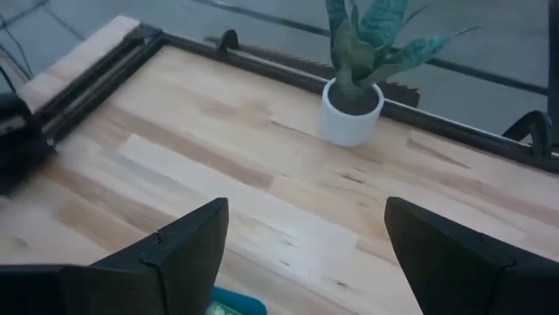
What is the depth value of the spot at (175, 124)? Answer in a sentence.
The z-distance from the camera to the spot at (175, 124) is 51.4 centimetres.

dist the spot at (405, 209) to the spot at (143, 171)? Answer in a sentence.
The estimated distance from the spot at (143, 171) to the spot at (405, 209) is 45.6 centimetres.

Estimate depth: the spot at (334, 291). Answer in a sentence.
The distance from the camera to the spot at (334, 291) is 35.8 centimetres.

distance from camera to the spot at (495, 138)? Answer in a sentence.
The spot at (495, 138) appears at a camera distance of 46.8 centimetres.

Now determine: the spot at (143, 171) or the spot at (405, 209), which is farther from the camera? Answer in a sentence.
Seen from the camera, of the spot at (143, 171) and the spot at (405, 209) the further one is the spot at (143, 171).

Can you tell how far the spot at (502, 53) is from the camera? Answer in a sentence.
The spot at (502, 53) sits 199.8 centimetres from the camera.

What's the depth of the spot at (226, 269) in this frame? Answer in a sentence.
The spot at (226, 269) is at a depth of 37.5 centimetres.

